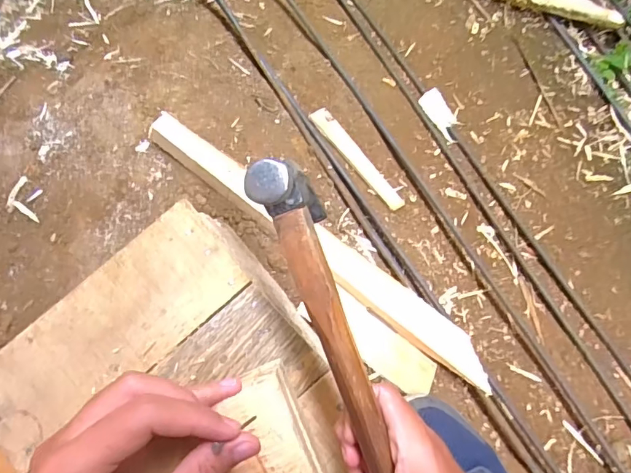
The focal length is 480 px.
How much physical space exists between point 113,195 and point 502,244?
43.5cm

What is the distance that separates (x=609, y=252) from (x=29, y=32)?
0.757 metres

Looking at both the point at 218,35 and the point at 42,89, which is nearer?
the point at 42,89

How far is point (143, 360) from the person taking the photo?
36.9cm

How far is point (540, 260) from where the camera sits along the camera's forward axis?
557 millimetres

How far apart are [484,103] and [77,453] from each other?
23.13 inches

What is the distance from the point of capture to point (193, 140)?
47.7 centimetres

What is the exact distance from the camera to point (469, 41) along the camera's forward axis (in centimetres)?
64.7

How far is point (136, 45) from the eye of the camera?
1.906 ft

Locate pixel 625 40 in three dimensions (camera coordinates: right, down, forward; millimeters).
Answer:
(413, -261, 641)

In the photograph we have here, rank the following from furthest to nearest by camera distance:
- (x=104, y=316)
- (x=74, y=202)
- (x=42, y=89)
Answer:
(x=42, y=89) → (x=74, y=202) → (x=104, y=316)

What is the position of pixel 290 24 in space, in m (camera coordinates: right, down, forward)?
(-0.033, -0.281, 0.631)

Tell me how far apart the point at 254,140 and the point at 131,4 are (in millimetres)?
286

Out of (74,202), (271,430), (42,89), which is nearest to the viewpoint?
(271,430)

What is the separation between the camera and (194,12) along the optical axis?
2.055 feet

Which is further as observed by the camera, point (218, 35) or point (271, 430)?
point (218, 35)

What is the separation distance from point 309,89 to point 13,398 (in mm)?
439

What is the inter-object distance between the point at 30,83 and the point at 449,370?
0.577 m

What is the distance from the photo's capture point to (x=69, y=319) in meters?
0.374

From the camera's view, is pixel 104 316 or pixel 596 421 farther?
pixel 596 421

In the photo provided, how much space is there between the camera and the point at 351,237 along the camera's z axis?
1.724 feet

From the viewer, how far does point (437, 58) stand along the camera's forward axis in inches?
24.96

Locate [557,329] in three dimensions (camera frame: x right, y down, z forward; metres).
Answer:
(0.269, 0.103, 0.533)
